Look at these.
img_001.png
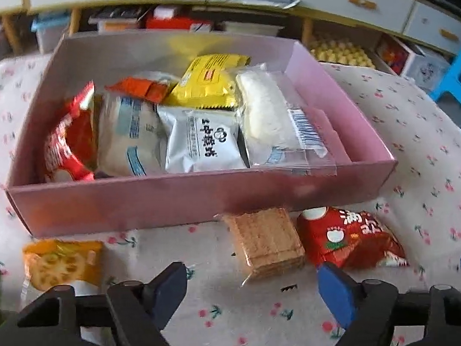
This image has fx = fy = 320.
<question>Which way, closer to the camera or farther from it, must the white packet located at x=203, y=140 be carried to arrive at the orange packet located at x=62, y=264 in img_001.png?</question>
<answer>Closer.</answer>
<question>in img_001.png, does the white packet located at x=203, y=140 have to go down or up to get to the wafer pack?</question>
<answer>Down.</answer>
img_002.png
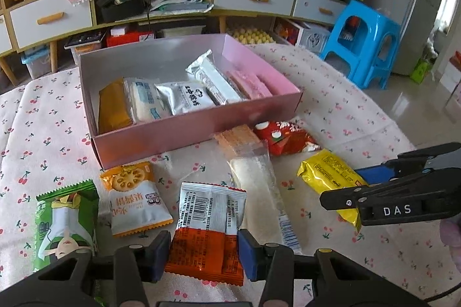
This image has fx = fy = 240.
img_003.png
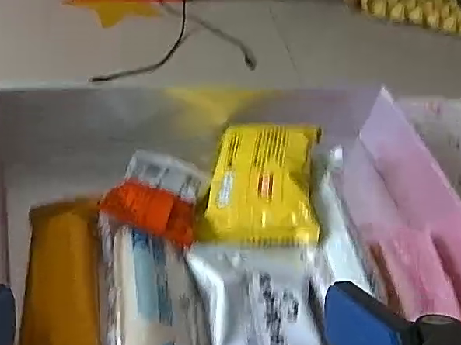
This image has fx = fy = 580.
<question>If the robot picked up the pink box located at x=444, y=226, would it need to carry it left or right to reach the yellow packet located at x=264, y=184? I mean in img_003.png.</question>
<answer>Left.</answer>
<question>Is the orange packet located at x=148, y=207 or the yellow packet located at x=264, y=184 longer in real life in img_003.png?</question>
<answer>The yellow packet.</answer>
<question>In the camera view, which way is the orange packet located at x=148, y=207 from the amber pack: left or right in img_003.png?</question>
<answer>Right.</answer>
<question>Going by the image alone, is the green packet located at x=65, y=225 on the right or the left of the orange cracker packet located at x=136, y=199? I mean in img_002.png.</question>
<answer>Left.</answer>
